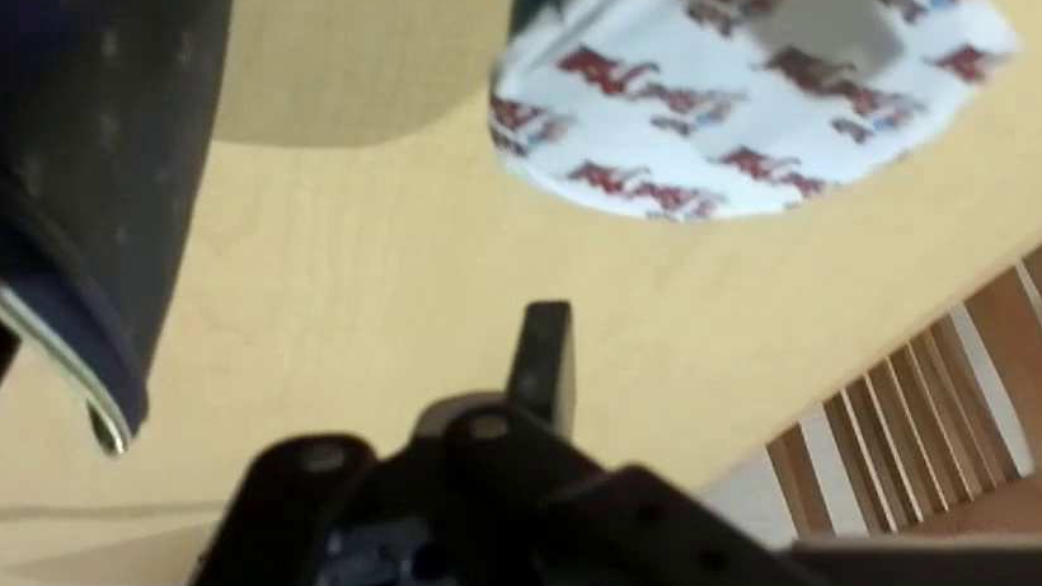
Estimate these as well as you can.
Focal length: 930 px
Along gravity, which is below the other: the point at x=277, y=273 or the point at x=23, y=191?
the point at x=277, y=273
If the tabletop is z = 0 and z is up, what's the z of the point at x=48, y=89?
approximately 108 mm
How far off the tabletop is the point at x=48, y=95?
approximately 108 mm
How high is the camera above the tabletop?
approximately 190 mm
